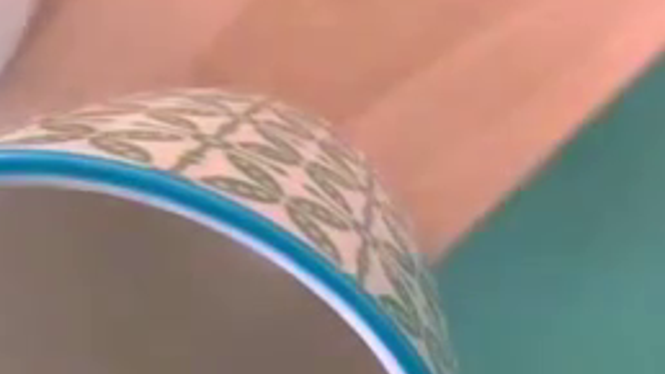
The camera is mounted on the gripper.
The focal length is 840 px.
Between pixel 369,112 and pixel 68,166, the more distant from the lens is pixel 369,112.
Pixel 385,3 lies at roughly 7.3 in from the camera.
In this image, the depth of pixel 9,39 is roughly 7.3 in.
